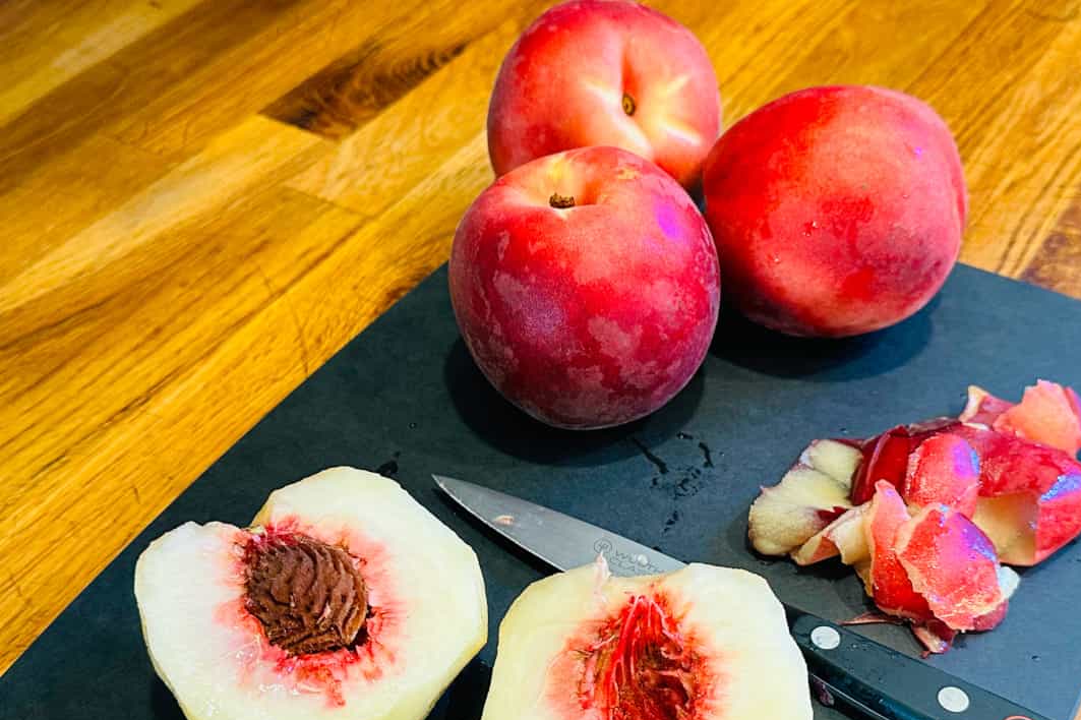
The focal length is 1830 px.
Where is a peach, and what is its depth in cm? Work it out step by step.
Position in the image: (586, 286)
Edge pixels: (554, 157), (617, 422)
Size in pixels = sqrt((617 - 554)**2 + (422 - 157)**2) = 272 px
Real size ~ 7.3 cm
Distance from the camera = focal length * real size / size in pixels = 1830 * 7.3 / 272 = 49.1 cm
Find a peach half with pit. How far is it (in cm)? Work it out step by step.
Position in the image: (311, 618)
Edge pixels: (147, 648), (482, 590)
Size in pixels = sqrt((482 - 147)**2 + (648 - 590)**2) = 340 px
Real size ~ 8.0 cm
Distance from the camera = focal length * real size / size in pixels = 1830 * 8.0 / 340 = 43.1 cm
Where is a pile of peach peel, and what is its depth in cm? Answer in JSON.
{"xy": [940, 505], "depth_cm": 47.0}
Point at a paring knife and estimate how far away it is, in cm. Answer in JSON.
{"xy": [872, 679], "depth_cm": 44.4}
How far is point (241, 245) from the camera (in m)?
0.60
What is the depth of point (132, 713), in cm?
45.6
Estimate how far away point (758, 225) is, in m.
0.52
